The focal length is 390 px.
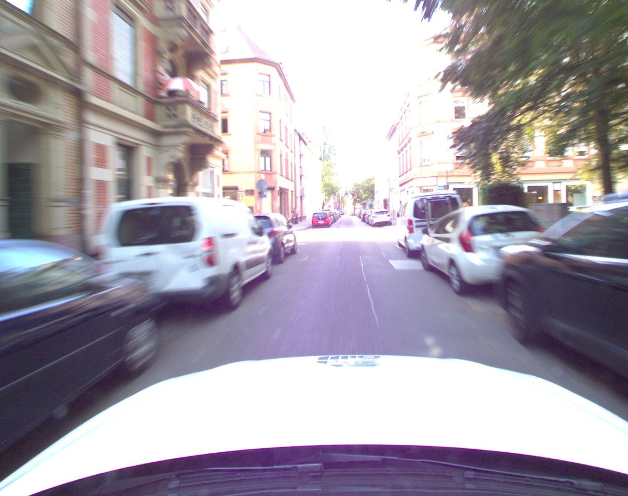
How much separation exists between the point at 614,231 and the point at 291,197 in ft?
133

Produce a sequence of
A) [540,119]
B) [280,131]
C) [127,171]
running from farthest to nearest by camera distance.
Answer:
[280,131], [540,119], [127,171]

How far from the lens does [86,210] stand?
9.51 m

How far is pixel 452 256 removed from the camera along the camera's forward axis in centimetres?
677

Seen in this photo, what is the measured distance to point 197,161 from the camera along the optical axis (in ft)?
50.7

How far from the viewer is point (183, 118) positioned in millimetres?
12835

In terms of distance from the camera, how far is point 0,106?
7269 mm

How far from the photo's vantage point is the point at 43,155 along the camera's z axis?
855 cm

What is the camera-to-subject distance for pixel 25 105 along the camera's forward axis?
25.7 feet

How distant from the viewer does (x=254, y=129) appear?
32659 mm

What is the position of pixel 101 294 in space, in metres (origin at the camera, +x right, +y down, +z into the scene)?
(-1.77, 0.37, 3.49)

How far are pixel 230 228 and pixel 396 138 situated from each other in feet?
135

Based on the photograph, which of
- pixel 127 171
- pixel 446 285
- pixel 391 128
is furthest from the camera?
pixel 391 128

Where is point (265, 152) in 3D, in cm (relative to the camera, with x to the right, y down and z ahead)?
(-437, -882, 3570)

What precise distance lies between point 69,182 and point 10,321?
7.86 m

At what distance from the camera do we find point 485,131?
11.3 metres

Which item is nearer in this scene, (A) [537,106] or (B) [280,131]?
(A) [537,106]

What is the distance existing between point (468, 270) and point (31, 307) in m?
5.81

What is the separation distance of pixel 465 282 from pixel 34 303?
599cm

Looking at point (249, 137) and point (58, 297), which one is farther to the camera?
point (249, 137)

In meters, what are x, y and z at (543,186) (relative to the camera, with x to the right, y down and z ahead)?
(17.95, -4.76, 28.85)

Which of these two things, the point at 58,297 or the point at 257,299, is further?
the point at 257,299

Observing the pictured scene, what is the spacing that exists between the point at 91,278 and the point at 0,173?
5541mm
